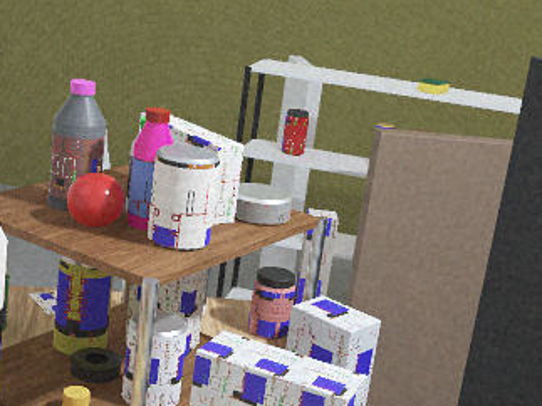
How far does the bottle @ <76, 141> lie from the point of view of this shot?
(A) 166 cm
(B) 117 cm
(C) 83 cm

B

depth check: the can @ <183, 197> beyond the spot at <279, 286>?
(A) No
(B) Yes

A

Tell me: the spot at <208, 163> or the spot at <22, 364>, which is nearer the camera?
(A) the spot at <22, 364>
(B) the spot at <208, 163>

B

Which sits closer to the camera, the spot at <457, 319> or the spot at <161, 113>, in this frame?
(A) the spot at <457, 319>
(B) the spot at <161, 113>

B

Please give distance of the can @ <183, 197> from the spot at <457, 319>.
(A) 376 cm
(B) 176 cm

B

Distance of the spot at <109, 225> from camera < 200 cm?
(A) Yes
(B) No

A

How far away from the viewer does the spot at <432, 376> sit?
(A) 274 cm
(B) 137 cm

A

